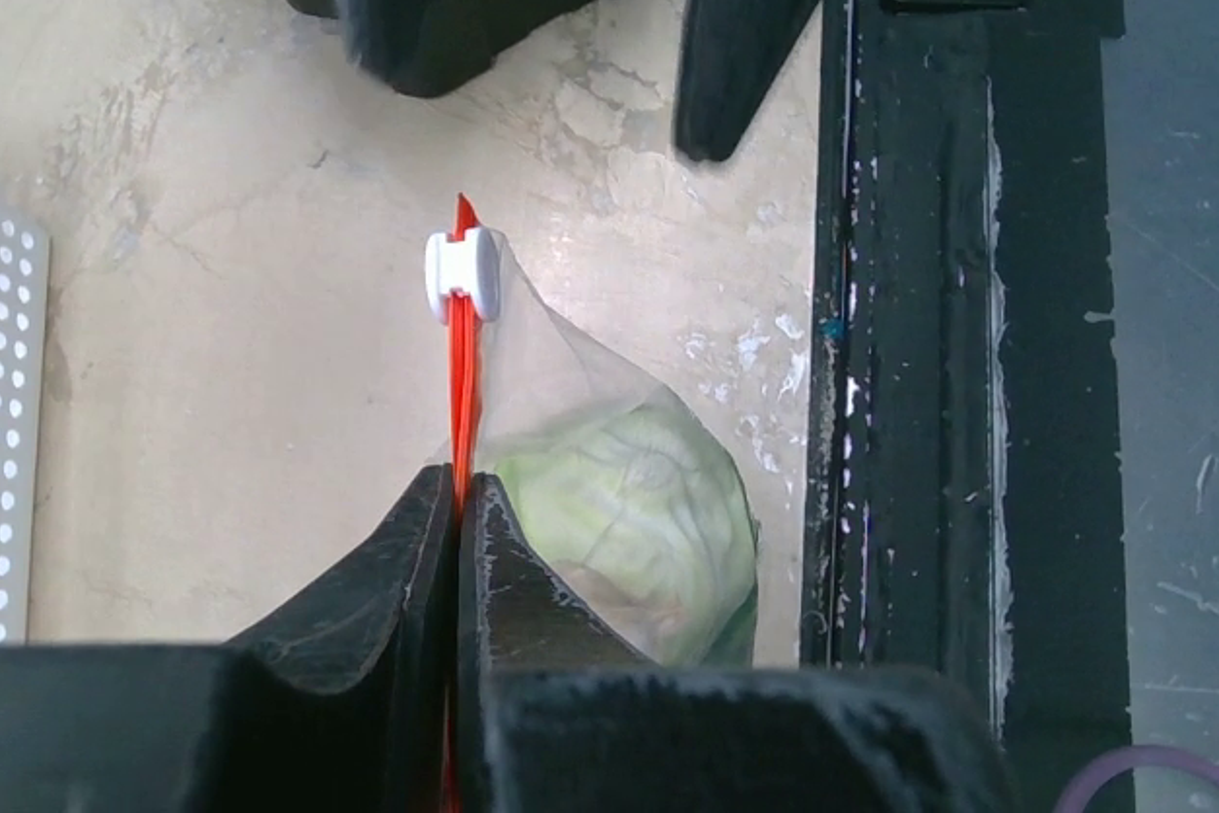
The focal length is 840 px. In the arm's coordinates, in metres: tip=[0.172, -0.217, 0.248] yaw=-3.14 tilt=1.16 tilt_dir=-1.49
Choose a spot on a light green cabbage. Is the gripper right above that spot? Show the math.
Light green cabbage: at (623, 483)
Spot straight below the gripper: (575, 571)
Error right in the image ≈ 0.026 m
Error up in the image ≈ 0.017 m
Image right, in the arm's axes = (cos(yaw), sin(yaw)) = (cos(-3.14), sin(-3.14)) = (-1.000, -0.002)
Image up, in the arm's axes = (-sin(yaw), cos(yaw)) = (0.002, -1.000)
Move = error right × image right + error up × image up = 0.026 × (-1.000, -0.002) + 0.017 × (0.002, -1.000) = (-0.026, -0.017) m
Goal = tip + move = (0.172, -0.217) + (-0.026, -0.017) = (0.146, -0.234) m
Length of the move = √((-0.026)² + (-0.017)²) = 0.031 m
Lined up (within 0.02 m)? 0.031 ≥ 0.02, so no
